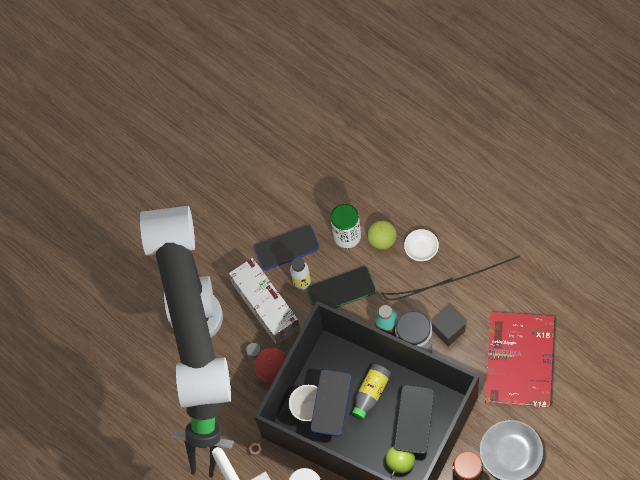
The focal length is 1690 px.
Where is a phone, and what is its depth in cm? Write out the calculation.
Position in the image: (414, 419)
Edge pixels: (410, 452), (418, 386)
Span in pixels = √((418 - 410)² + (452 - 386)²) = 66 px
Physical span ≈ 15.2 cm
Distance from the camera = focal length × physical span / span in pixels = 1690 × 15.2 / 66 = 389.2 cm
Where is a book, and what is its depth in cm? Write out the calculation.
Position in the image: (519, 359)
Edge pixels: (517, 404), (522, 314)
Span in pixels = √((522 - 517)² + (404 - 314)²) = 90 px
Physical span ≈ 21.4 cm
Distance from the camera = focal length × physical span / span in pixels = 1690 × 21.4 / 90 = 401.8 cm
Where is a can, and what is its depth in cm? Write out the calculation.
Position in the image: (345, 225)
Edge pixels: (332, 227), (359, 224)
Span in pixels = √((359 - 332)² + (227 - 224)²) = 27 px
Physical span ≈ 6.2 cm
Distance from the camera = focal length × physical span / span in pixels = 1690 × 6.2 / 27 = 388.1 cm
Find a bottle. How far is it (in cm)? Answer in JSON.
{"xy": [300, 274], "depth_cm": 390.8}
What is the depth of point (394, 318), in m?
3.828
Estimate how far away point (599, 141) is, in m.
4.080
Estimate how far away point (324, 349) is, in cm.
392.6
